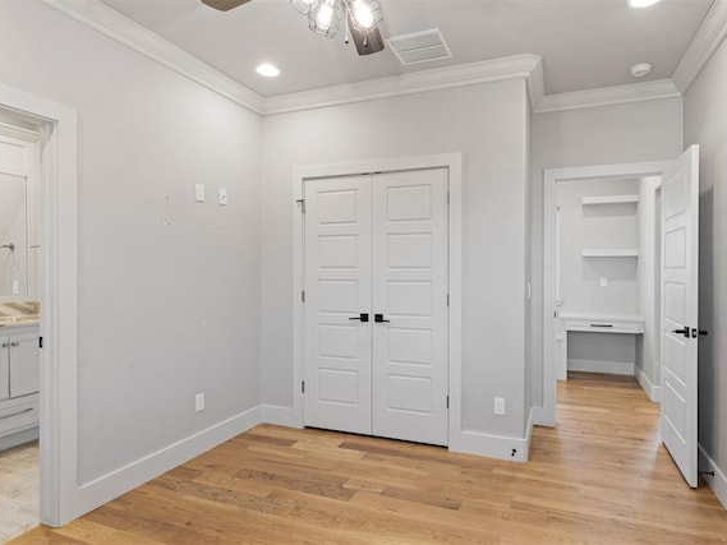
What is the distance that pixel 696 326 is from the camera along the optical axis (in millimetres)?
2596

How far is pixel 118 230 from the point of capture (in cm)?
272

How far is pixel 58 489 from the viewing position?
7.89 feet

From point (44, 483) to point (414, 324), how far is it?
2.39 meters

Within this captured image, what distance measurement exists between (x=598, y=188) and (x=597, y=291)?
1.33 m

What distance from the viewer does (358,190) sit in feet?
11.9

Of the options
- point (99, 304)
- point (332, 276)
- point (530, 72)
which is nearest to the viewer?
point (99, 304)

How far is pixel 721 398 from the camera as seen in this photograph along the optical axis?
2.61 m

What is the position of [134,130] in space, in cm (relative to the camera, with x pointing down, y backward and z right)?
(-86, -282, -138)

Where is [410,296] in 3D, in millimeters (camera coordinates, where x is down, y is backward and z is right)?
(184, -3476, 363)

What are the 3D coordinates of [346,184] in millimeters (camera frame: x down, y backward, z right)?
(-707, -3673, -130)

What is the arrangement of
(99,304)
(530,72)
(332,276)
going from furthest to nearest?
(332,276)
(530,72)
(99,304)

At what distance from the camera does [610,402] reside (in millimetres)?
4477

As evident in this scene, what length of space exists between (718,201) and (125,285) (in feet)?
11.8

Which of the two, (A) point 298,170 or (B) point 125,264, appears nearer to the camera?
(B) point 125,264

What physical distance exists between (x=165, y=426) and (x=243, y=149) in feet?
7.11

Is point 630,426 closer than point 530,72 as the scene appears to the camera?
No

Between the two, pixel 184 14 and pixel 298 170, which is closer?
pixel 184 14

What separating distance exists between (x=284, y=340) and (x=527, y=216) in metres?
2.19

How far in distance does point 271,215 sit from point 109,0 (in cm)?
183

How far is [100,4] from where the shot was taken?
254cm

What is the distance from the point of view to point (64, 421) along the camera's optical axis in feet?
7.92

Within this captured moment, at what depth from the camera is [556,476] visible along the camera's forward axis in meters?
2.89
